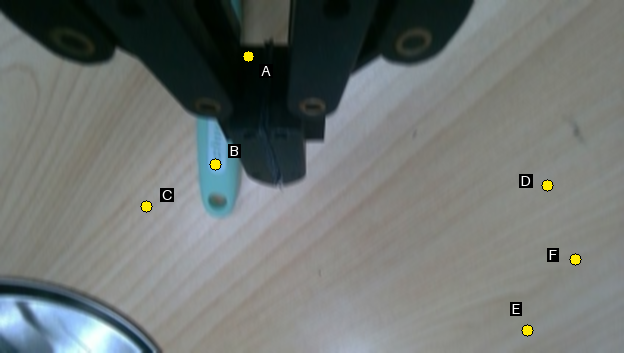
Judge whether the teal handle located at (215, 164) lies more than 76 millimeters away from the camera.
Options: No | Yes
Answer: Yes
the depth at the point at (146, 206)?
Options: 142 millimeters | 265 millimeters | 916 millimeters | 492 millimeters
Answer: 142 millimeters
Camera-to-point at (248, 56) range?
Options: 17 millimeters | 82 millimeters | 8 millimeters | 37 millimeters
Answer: 82 millimeters
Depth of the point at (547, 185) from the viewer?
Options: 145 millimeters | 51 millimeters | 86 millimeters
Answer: 145 millimeters
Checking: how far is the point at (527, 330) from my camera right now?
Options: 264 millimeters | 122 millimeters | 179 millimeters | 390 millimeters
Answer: 179 millimeters
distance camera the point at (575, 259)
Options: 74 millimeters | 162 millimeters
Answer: 162 millimeters
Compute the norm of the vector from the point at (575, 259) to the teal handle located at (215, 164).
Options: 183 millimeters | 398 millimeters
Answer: 183 millimeters
